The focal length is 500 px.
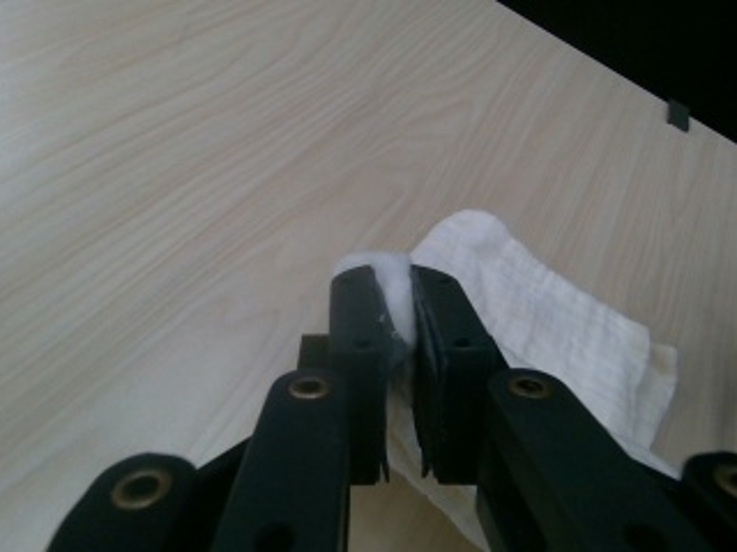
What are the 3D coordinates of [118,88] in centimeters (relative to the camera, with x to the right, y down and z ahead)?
(-13.9, -10.5, 27.0)

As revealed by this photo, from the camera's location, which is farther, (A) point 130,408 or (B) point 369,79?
(B) point 369,79

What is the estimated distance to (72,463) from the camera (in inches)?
6.48

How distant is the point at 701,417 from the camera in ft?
0.878

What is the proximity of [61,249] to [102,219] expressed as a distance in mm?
23

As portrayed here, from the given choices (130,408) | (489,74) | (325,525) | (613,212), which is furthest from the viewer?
(489,74)

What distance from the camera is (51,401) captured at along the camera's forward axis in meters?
0.173

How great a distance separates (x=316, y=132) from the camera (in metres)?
0.302

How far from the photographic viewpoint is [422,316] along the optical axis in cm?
7.9

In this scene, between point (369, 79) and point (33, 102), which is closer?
point (33, 102)

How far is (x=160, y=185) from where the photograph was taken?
24.2cm

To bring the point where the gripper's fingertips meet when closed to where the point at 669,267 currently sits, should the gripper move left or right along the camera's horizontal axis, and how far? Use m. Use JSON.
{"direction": "right", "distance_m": 0.192}

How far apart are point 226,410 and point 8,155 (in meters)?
0.160

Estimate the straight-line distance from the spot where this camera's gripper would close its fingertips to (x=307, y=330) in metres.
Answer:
0.114

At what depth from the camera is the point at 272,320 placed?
220mm

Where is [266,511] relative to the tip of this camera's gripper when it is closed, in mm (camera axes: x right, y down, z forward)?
(-13, 14, -68)

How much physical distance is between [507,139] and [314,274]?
0.656ft

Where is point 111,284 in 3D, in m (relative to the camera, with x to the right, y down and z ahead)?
(-0.108, 0.003, 0.205)

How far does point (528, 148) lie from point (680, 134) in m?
0.182

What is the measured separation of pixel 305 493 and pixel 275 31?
364mm

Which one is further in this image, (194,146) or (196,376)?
(194,146)

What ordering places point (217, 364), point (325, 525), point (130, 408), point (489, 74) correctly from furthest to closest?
point (489, 74)
point (217, 364)
point (130, 408)
point (325, 525)

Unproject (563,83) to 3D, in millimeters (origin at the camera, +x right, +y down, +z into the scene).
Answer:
(167, -166, 438)

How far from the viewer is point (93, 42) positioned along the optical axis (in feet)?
0.933

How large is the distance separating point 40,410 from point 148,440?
3.9cm

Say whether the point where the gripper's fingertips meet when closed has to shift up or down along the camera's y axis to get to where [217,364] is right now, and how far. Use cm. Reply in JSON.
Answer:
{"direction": "down", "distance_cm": 2.9}

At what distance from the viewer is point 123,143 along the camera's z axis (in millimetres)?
249
